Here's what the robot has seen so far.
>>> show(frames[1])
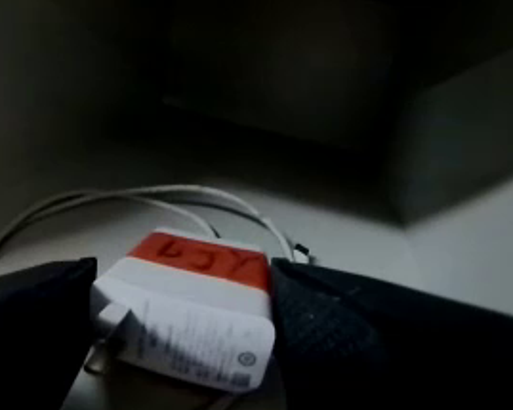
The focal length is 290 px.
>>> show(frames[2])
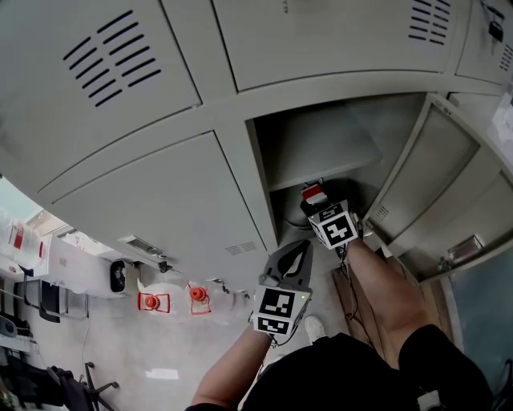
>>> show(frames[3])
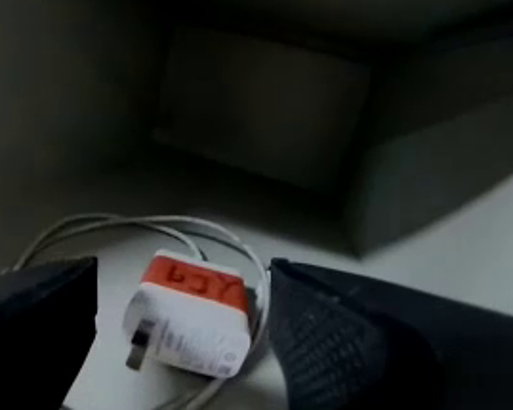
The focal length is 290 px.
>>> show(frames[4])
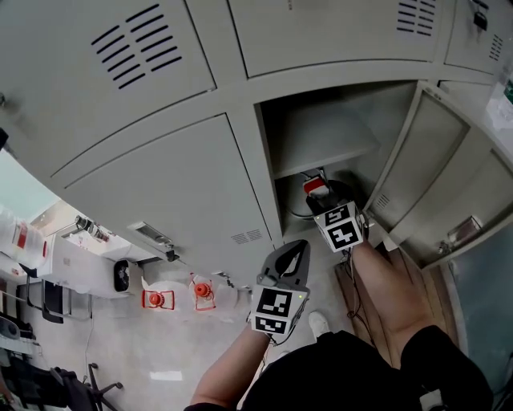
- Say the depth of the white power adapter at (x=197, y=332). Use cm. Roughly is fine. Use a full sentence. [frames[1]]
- From where the picture was taken, the white power adapter at (x=197, y=332) is about 8 cm away.
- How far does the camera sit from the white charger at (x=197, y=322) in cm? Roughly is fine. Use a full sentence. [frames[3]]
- The white charger at (x=197, y=322) lies at roughly 12 cm from the camera.
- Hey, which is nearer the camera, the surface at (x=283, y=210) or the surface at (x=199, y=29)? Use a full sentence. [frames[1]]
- Between the surface at (x=199, y=29) and the surface at (x=283, y=210), the nearer to the camera turns out to be the surface at (x=283, y=210).
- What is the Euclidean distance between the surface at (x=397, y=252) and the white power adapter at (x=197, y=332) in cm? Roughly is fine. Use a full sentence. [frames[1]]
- Between the surface at (x=397, y=252) and the white power adapter at (x=197, y=332), the distance is 17 cm.
